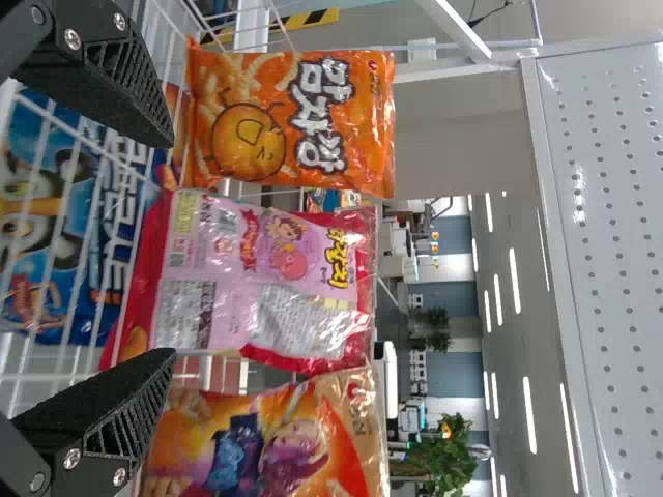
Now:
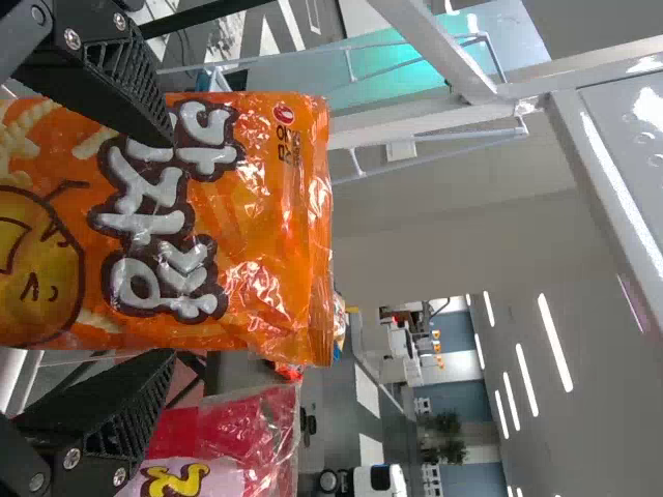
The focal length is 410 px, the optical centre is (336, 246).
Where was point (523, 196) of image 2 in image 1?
hidden
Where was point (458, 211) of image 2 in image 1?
[468, 118]
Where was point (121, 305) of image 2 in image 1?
[300, 164]
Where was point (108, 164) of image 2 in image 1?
[292, 93]
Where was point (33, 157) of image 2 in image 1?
[259, 90]
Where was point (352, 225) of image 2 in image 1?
hidden
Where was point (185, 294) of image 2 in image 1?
[330, 160]
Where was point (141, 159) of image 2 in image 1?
[307, 91]
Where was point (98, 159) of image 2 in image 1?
[288, 91]
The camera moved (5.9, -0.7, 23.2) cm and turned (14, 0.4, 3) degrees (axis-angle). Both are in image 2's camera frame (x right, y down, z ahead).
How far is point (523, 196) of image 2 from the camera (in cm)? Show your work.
In image 1: hidden, so can't triangulate
Estimated depth ~ 141.5 cm
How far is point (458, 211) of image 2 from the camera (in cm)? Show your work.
In image 1: (468, 118)
Lens distortion: small
Corrected for the turn = (468, 118) rotated by (-14, -0.4, -3) degrees = (455, 216)
Parallax in y = 216 - 211 = 5 px, too small to triangulate
Estimated depth ~ 147.5 cm
